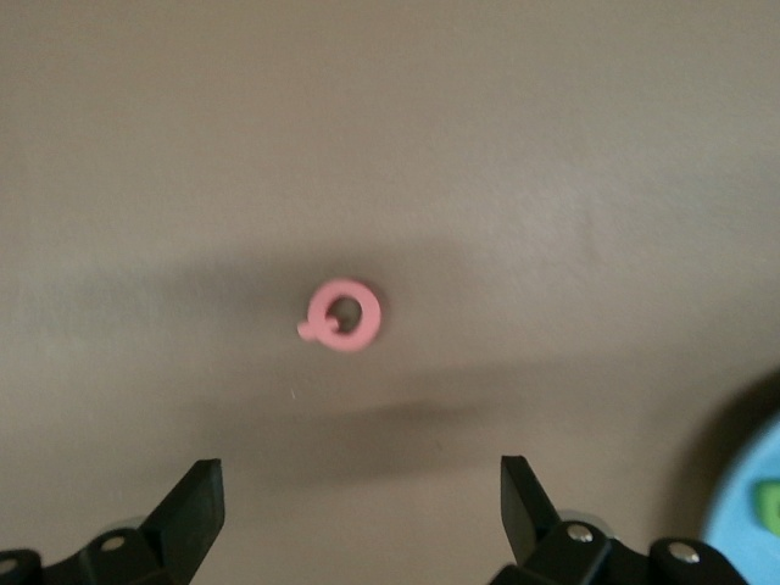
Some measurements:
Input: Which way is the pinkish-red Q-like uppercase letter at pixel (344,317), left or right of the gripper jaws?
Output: Left.
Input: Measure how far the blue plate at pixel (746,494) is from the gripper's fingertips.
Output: Roughly 18.0 cm.
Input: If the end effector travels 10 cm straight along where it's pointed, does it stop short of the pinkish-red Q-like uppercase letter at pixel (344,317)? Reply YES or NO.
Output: NO.
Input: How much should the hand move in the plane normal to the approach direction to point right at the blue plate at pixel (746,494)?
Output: Right: 17.1 cm, down: 3.6 cm.
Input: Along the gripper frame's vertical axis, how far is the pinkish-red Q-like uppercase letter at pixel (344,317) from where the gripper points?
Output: Up: 4.1 cm.
